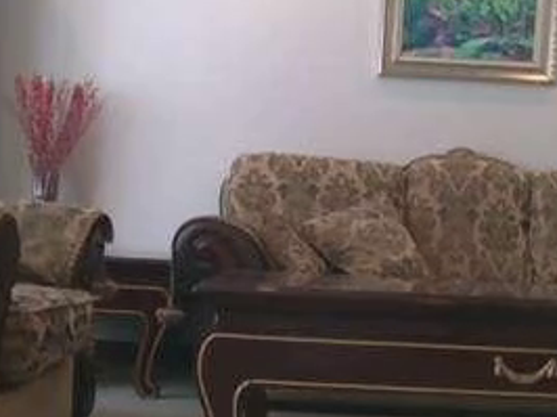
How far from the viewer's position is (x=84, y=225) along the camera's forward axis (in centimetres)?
229.9

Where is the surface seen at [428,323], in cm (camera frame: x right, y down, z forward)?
(30.2, 23.4, 165.3)

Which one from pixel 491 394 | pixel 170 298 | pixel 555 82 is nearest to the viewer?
pixel 491 394

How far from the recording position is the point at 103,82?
3.780 metres

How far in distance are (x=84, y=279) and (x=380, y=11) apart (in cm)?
207.6

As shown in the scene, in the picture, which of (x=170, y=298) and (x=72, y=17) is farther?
(x=72, y=17)

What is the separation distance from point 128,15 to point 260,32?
1.963 ft

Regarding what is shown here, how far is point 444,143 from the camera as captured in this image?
3.737 m

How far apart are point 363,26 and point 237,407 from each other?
2479mm

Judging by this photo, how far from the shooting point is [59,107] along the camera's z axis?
3.713 m

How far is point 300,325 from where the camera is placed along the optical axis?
1.662m

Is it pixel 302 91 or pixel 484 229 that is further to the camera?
pixel 302 91

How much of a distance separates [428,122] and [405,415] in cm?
149.4

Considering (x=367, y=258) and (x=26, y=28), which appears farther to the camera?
(x=26, y=28)

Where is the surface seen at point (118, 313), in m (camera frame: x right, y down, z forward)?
(-0.569, 0.376, 2.931)

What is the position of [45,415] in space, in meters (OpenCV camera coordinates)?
(-0.572, 0.510, 1.997)

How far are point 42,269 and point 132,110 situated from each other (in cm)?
169.0

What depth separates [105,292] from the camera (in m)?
2.586

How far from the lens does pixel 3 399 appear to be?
1.702m

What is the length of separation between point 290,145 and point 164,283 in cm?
109.7

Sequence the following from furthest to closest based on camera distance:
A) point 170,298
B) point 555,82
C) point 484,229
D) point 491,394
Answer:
point 555,82 → point 484,229 → point 170,298 → point 491,394

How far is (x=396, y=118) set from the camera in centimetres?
374.6

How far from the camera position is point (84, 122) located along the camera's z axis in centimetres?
372.6
